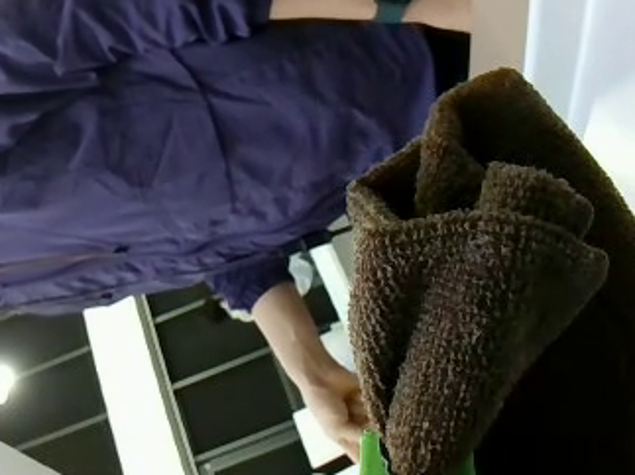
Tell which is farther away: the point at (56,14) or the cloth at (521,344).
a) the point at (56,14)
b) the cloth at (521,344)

a)

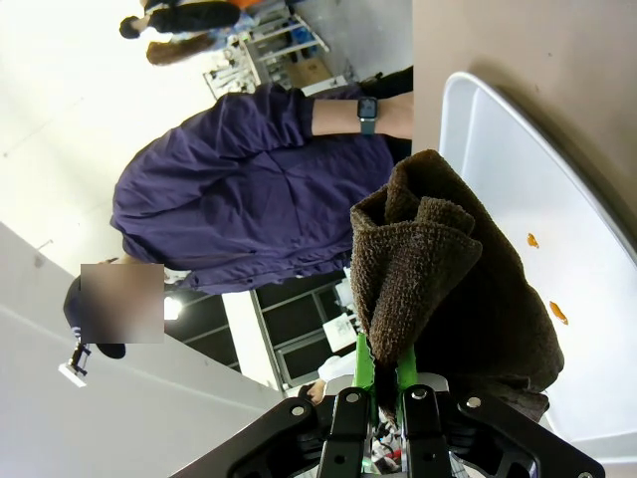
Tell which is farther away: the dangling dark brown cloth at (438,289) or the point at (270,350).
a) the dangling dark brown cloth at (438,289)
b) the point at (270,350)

b)

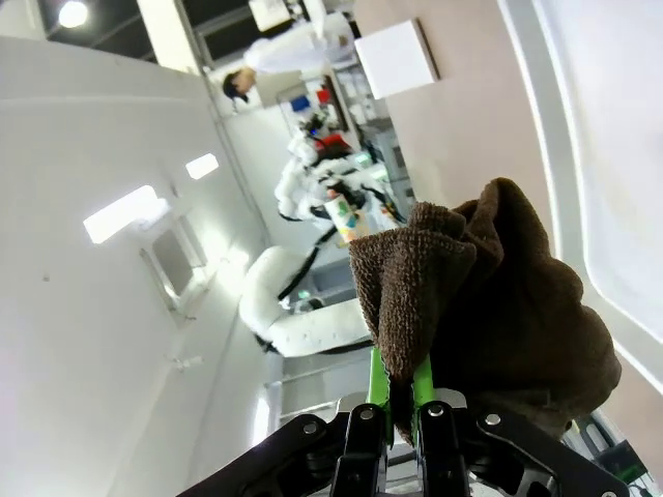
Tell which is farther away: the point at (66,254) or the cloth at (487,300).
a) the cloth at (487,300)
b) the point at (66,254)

b)

